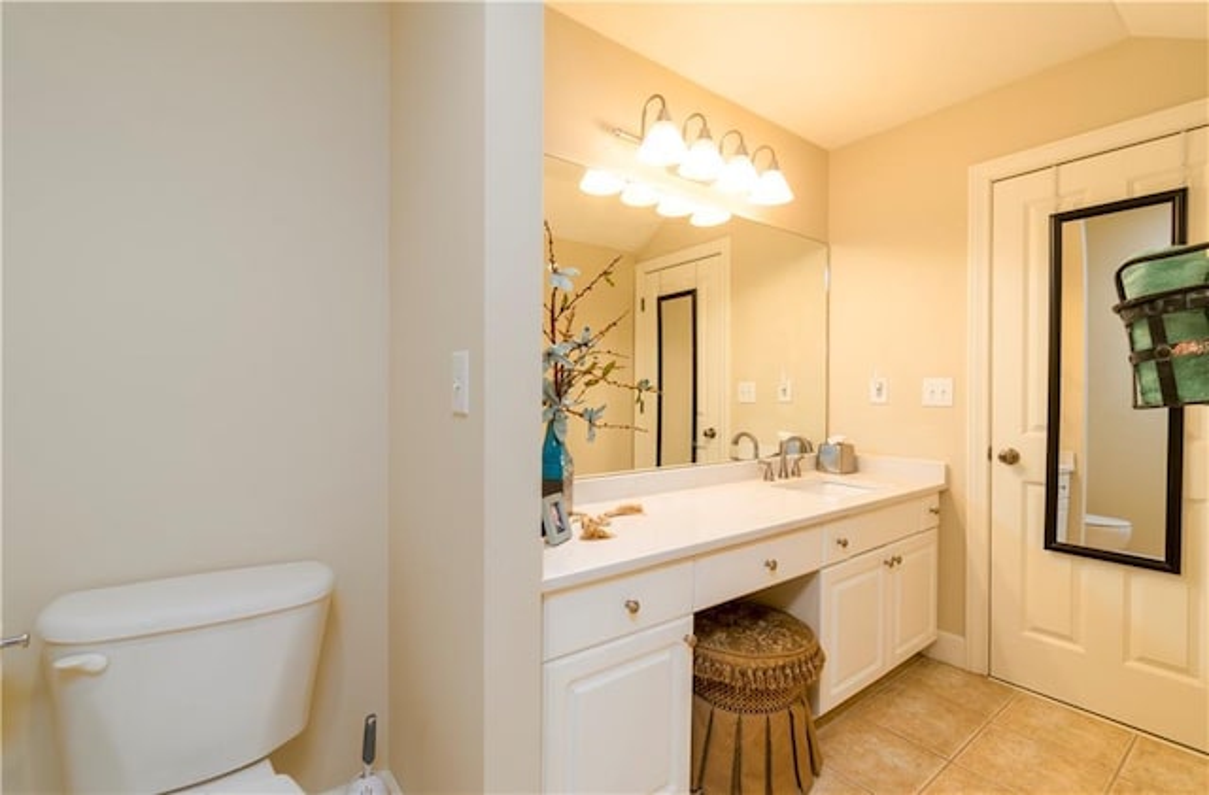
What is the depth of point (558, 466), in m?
1.389
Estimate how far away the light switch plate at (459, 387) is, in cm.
102.4
